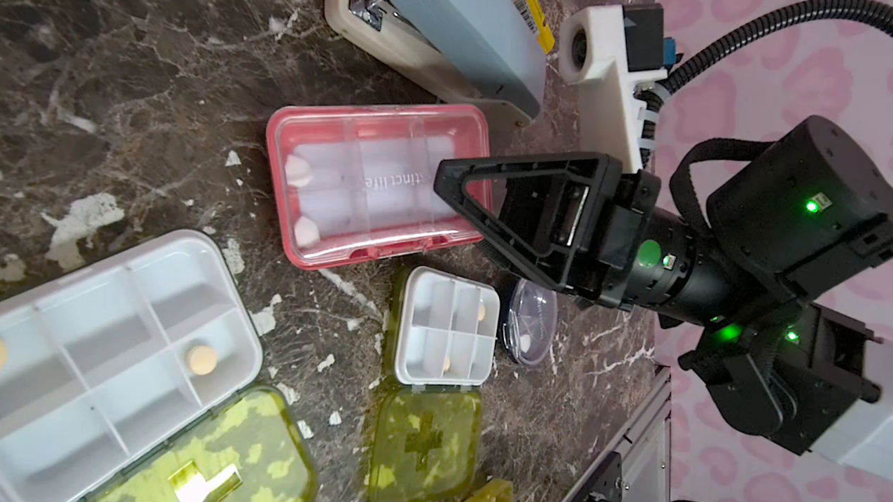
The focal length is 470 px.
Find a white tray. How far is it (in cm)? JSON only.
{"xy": [94, 392], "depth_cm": 15.9}
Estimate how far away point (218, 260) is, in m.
0.190
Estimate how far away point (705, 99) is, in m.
0.624
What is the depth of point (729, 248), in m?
0.246
